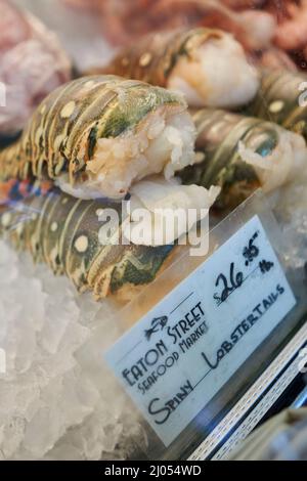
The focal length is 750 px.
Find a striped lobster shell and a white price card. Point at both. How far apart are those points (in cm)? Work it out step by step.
Striped lobster shell: pixel (158, 54), depth ≈ 47.1 cm
White price card: pixel (202, 331), depth ≈ 35.3 cm
Gap across the image ≈ 16.0 cm
Depth gap = 47.1 − 35.3 = 11.8 cm
Distance = √(gap across the image² + depth gap²) = √(16.0² + 11.8²) = 19.9 cm
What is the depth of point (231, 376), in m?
0.369
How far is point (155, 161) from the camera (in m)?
0.372
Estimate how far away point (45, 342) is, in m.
0.372
